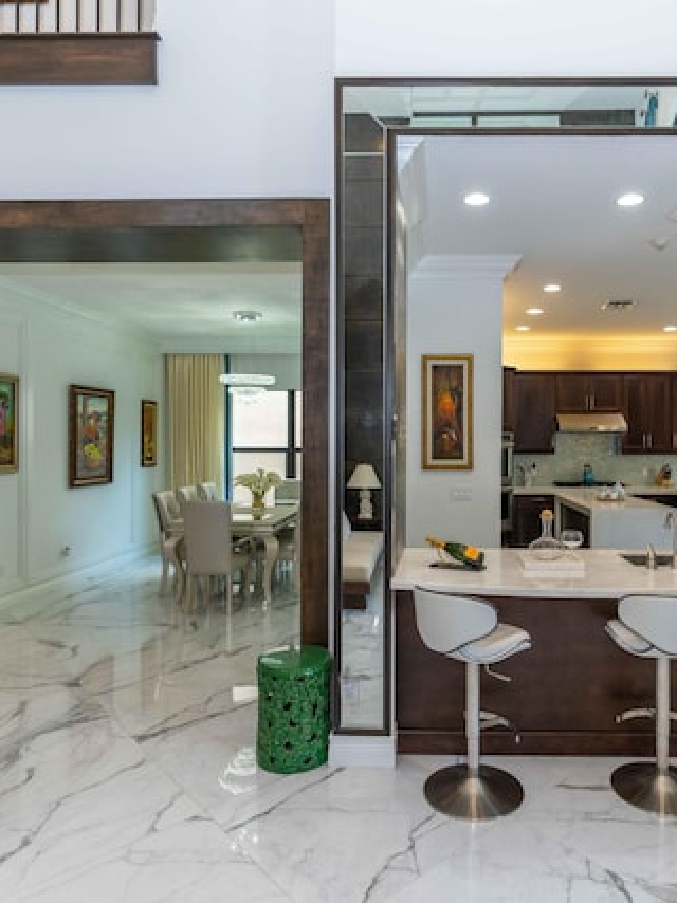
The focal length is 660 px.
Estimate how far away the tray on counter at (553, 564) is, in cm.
300.6
